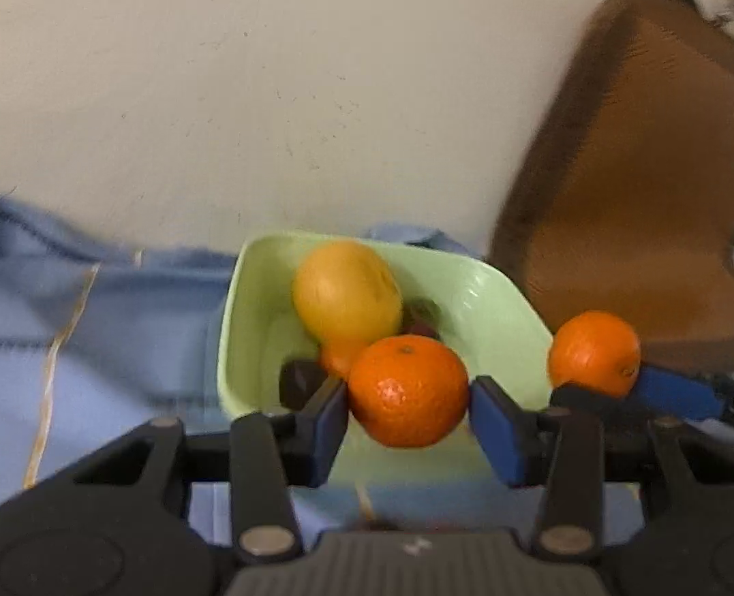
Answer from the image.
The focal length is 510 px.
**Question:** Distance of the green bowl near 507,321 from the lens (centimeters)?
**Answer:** 31.0 cm or so.

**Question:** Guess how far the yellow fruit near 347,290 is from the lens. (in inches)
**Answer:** The yellow fruit near 347,290 sits about 11.0 in away.

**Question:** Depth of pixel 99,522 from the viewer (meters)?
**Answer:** 0.061 m or so.

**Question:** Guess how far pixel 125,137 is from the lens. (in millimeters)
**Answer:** I'd estimate 277 mm.

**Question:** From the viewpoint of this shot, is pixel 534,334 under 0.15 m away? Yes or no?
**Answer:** no

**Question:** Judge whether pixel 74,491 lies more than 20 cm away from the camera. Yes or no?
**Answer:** no

